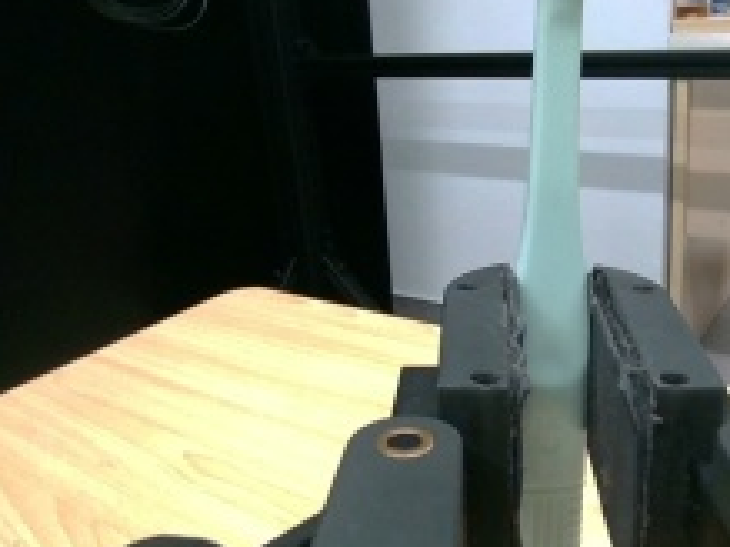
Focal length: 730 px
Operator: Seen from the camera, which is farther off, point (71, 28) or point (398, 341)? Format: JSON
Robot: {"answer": "point (71, 28)"}
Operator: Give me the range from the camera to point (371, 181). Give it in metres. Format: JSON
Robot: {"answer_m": 1.70}
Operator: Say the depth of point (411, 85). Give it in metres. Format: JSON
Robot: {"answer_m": 1.67}
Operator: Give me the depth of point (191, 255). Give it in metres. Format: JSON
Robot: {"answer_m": 1.55}
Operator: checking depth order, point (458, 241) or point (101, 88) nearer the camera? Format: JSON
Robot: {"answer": "point (101, 88)"}
